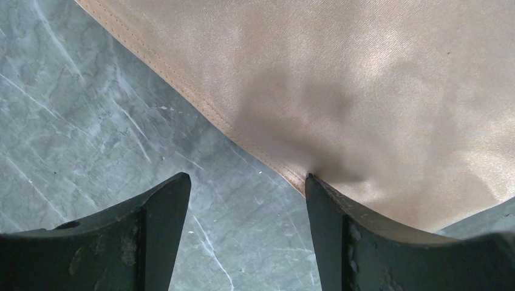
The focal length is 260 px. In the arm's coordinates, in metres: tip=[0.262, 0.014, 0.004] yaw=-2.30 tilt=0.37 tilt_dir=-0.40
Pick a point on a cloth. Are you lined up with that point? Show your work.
Cloth: at (356, 89)
Spot straight below the gripper: (248, 170)
Gap right in the picture ≈ 0.052 m
Gap up in the picture ≈ 0.053 m
Picture right, in the arm's axes = (cos(yaw), sin(yaw)) = (cos(-2.30), sin(-2.30)) = (-0.666, -0.746)
Picture up, in the arm's axes = (-sin(yaw), cos(yaw)) = (0.746, -0.666)
Move = gap right · picture right + gap up · picture up = 0.052 · (-0.666, -0.746) + 0.053 · (0.746, -0.666) = (0.005, -0.074) m
New position = tip + move = (0.262, 0.014) + (0.005, -0.074) = (0.267, -0.060) m
Distance to move = √(0.005² + (-0.074)²) = 0.074 m
Lined up (within 0.02 m)? 0.074 ≥ 0.02, so no
